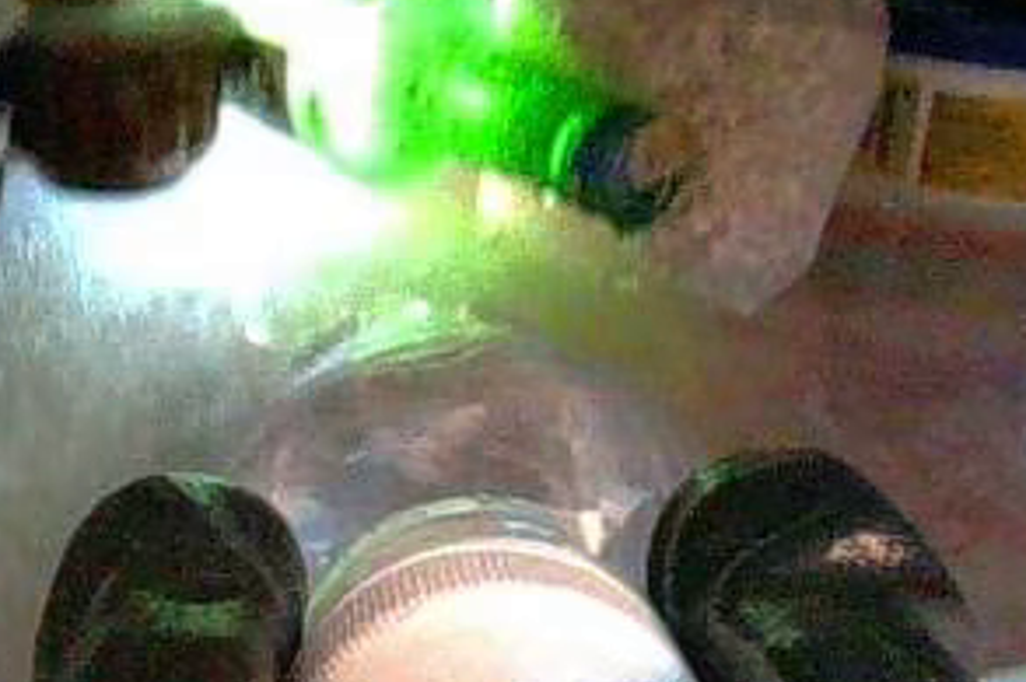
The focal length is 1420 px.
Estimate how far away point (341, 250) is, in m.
0.353
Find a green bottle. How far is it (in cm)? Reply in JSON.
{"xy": [407, 82], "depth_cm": 37.9}
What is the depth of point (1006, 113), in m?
0.392
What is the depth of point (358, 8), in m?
0.378
